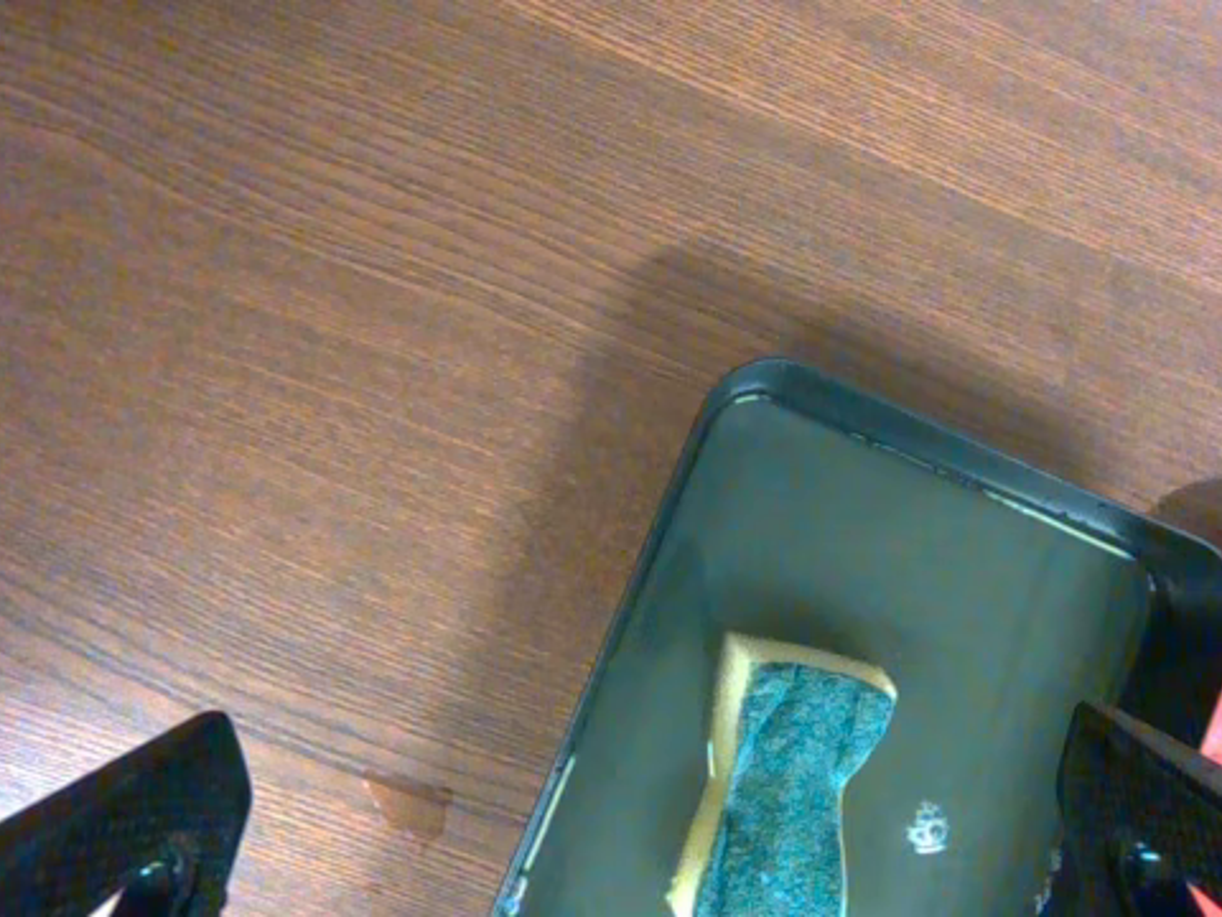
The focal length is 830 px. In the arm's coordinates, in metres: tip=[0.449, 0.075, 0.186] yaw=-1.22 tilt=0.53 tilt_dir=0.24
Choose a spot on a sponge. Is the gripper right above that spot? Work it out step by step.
Sponge: at (800, 699)
Going straight down, the gripper lands at: (621, 597)
Offset right in the picture ≈ 0.057 m
Offset up in the picture ≈ -0.030 m
Picture right, in the arm's axes = (cos(yaw), sin(yaw)) = (cos(-1.22), sin(-1.22)) = (0.344, -0.939)
Picture up, in the arm's axes = (-sin(yaw), cos(yaw)) = (0.939, 0.344)
Move = offset right * picture right + offset up * picture up = 0.057 * (0.344, -0.939) + (-0.030) * (0.939, 0.344) = (-0.009, -0.064) m
Target = tip + move = (0.449, 0.075) + (-0.009, -0.064) = (0.440, 0.011) m
Distance to move = sqrt((-0.009)^2 + (-0.064)^2) = 0.065 m
Lined up (within 0.02 m)? 0.065 >= 0.02, so no
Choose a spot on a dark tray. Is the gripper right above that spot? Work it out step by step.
Dark tray: at (864, 538)
Going straight down, the gripper lands at: (621, 597)
Offset right in the picture ≈ 0.086 m
Offset up in the picture ≈ 0.020 m
Picture right, in the arm's axes = (cos(yaw), sin(yaw)) = (cos(-1.22), sin(-1.22)) = (0.344, -0.939)
Picture up, in the arm's axes = (-sin(yaw), cos(yaw)) = (0.939, 0.344)
Move = offset right * picture right + offset up * picture up = 0.086 * (0.344, -0.939) + 0.020 * (0.939, 0.344) = (0.048, -0.074) m
Target = tip + move = (0.449, 0.075) + (0.048, -0.074) = (0.497, 0.001) m
Distance to move = sqrt(0.048^2 + (-0.074)^2) = 0.088 m
Lined up (within 0.02 m)? 0.088 >= 0.02, so no
